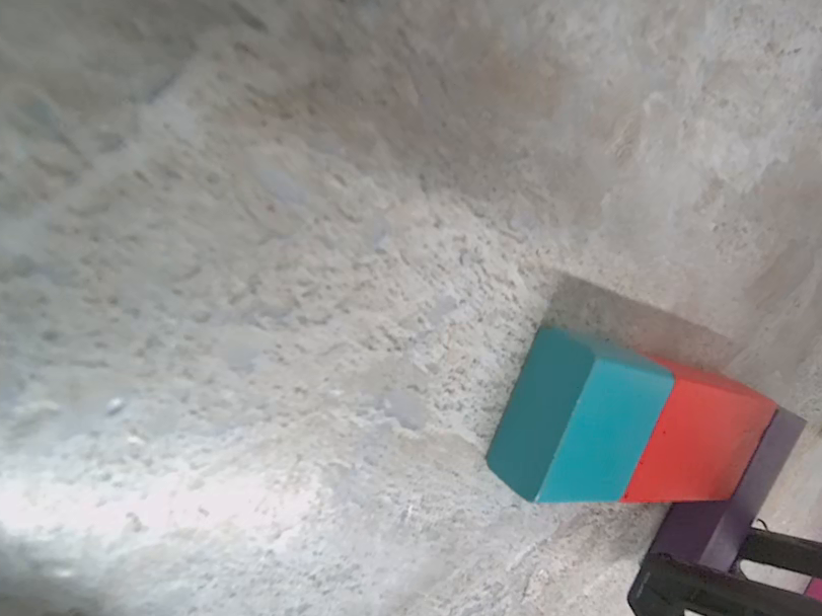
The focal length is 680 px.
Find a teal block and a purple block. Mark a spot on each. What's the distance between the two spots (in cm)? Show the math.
Teal block: pixel (586, 400), depth ~ 12.3 cm
Purple block: pixel (701, 531), depth ~ 19.3 cm
Difference in the image plane ~ 5.5 cm
Depth difference = 19.3 - 12.3 = 7.0 cm
Total distance = sqrt(difference in the image plane**2 + depth difference**2) = sqrt(5.5**2 + 7.0**2) = 8.9 cm
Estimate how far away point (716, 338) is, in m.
0.18
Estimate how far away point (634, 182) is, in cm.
12.9
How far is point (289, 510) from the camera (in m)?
0.11
